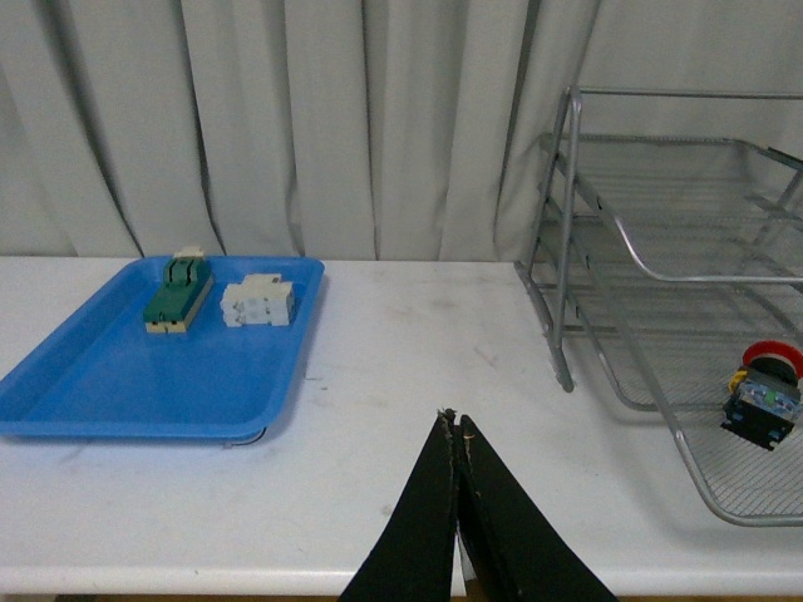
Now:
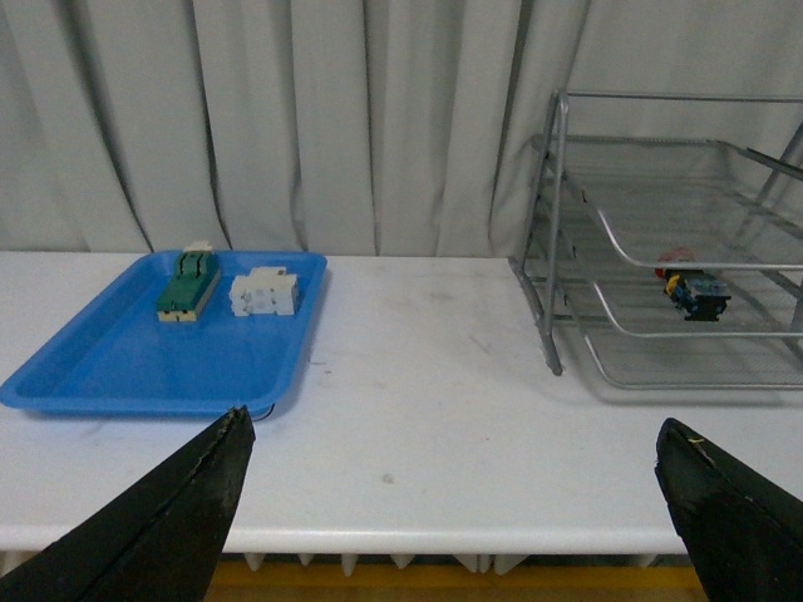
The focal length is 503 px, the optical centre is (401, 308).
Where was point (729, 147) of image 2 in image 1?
[748, 146]
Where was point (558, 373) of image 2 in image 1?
[569, 389]
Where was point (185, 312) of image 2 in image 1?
[174, 323]
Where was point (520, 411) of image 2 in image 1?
[528, 433]
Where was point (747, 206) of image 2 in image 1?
[768, 210]
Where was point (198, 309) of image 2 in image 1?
[188, 319]
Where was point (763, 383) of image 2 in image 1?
hidden
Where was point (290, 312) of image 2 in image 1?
[285, 323]
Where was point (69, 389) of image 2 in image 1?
[48, 408]
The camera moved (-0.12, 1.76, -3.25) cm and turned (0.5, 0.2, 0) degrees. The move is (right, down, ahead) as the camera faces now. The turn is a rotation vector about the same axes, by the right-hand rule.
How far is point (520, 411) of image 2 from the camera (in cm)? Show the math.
In image 1: (528, 433)
Lens distortion: small
Corrected for the turn = (528, 433) rotated by (-0.5, -0.2, 0) degrees = (526, 438)
Parallax in y = 438 - 411 = 27 px
Pixels from centre = 438 - 308 = 130 px
Depth = (focal length * move down - pixels from centre * move ahead) / parallax = (503 * 1.76 - 130 * (-3.25)) / 27 = (885.28 - (-422.5)) / 27 = 1307.78 / 27 = 48.4 cm
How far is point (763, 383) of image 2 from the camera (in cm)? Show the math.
In image 1: hidden, so can't triangulate
Depth by eye: about 51.4 cm
